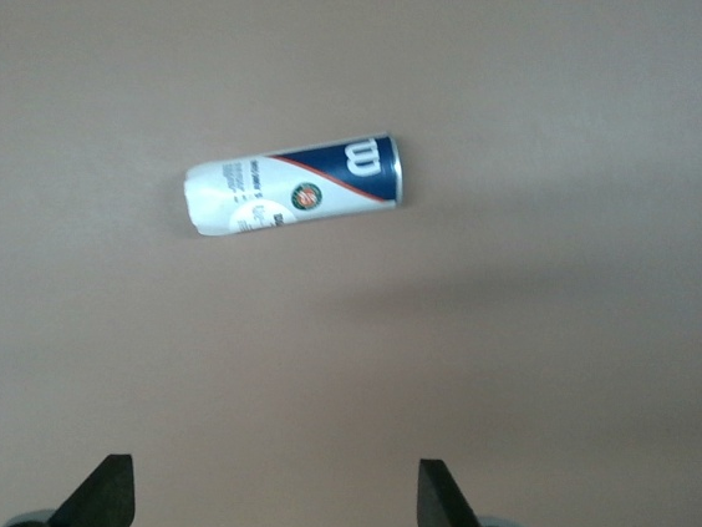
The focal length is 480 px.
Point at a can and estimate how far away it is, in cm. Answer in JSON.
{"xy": [349, 175], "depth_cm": 46.4}
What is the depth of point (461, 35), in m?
0.506
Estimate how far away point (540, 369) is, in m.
0.587
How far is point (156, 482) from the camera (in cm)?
61.8
